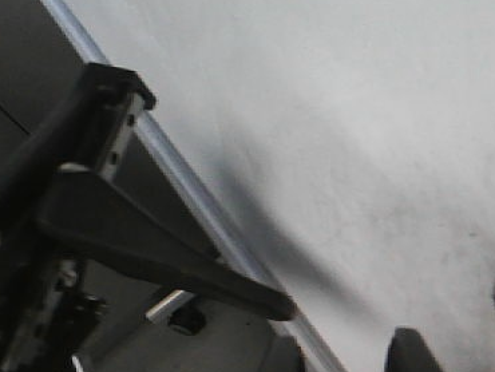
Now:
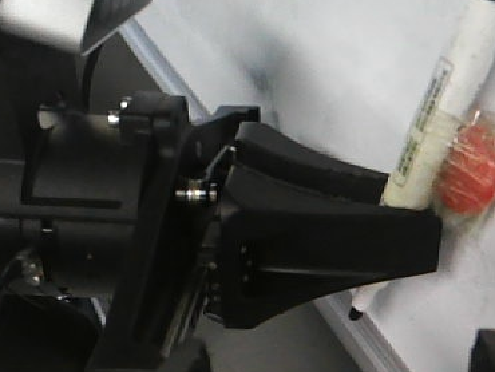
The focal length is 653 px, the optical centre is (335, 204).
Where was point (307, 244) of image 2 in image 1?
moved
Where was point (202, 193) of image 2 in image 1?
moved
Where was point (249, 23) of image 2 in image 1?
[193, 41]
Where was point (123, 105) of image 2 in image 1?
moved
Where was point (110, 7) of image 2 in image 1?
moved
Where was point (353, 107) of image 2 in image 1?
[289, 123]
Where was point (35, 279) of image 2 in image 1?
moved
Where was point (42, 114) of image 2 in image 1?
moved
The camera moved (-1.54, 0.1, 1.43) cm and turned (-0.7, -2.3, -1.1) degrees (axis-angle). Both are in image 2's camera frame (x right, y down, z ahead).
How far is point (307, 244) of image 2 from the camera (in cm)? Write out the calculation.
In image 1: it moved, so can't triangulate
Depth by eye ≈ 21.4 cm
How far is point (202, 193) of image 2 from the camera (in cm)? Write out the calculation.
In image 1: it moved, so can't triangulate
Depth by eye ≈ 20.3 cm
